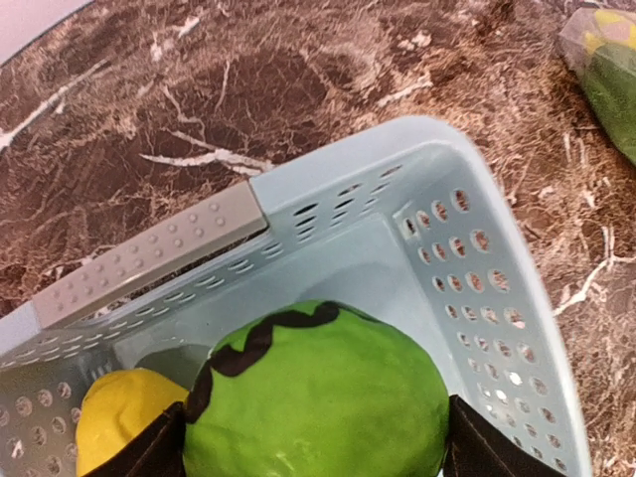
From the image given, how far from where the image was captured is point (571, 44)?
0.633 feet

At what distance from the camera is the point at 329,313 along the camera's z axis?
0.086m

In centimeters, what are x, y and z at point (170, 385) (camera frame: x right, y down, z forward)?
(-5.7, 5.9, 12.3)

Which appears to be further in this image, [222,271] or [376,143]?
[222,271]

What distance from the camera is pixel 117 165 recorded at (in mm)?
174

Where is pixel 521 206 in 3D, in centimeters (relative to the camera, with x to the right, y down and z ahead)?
(13.0, -2.1, 18.1)

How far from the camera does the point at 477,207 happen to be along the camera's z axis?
0.317ft

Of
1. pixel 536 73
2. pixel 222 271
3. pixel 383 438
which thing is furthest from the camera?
pixel 536 73

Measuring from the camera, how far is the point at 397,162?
3.74 inches

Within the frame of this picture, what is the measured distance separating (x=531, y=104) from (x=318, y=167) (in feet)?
0.661

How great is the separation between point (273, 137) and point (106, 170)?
0.101 meters

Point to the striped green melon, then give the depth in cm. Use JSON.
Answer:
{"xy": [316, 397], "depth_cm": 6.7}

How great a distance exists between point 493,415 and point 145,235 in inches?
6.86

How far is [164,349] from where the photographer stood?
0.159 m

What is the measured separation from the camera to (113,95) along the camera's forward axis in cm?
18.0

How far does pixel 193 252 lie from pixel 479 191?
3.30 inches

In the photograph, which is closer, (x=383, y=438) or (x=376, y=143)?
(x=383, y=438)

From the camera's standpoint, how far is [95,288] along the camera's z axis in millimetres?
83
